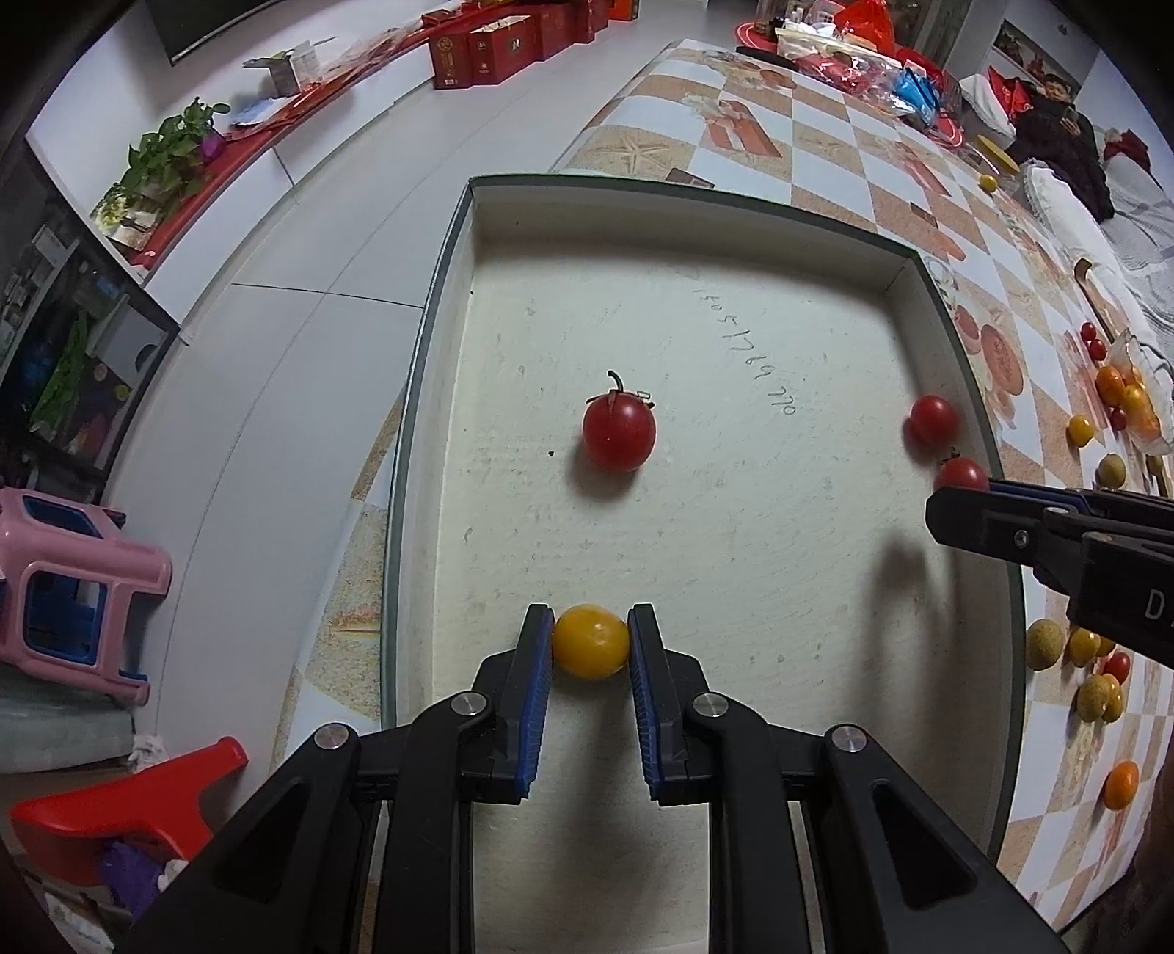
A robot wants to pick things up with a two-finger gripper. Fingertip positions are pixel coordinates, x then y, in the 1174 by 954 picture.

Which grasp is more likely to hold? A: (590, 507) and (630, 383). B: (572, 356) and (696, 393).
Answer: A

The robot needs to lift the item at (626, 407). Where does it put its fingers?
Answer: [[547, 423], [682, 461]]

